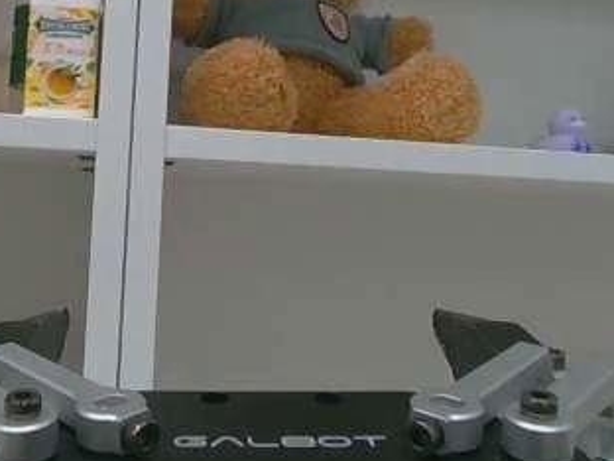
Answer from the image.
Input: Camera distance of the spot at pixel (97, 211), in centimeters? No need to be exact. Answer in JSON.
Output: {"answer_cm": 41}
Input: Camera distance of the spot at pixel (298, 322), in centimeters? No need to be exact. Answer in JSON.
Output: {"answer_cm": 69}
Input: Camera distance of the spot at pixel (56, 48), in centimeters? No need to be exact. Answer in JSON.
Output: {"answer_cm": 43}
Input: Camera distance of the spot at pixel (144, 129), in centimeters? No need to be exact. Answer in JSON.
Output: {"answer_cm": 42}
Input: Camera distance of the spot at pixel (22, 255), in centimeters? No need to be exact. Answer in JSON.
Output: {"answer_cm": 63}
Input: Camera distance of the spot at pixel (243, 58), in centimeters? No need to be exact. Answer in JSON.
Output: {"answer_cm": 44}
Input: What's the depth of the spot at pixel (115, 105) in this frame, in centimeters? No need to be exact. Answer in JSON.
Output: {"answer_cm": 41}
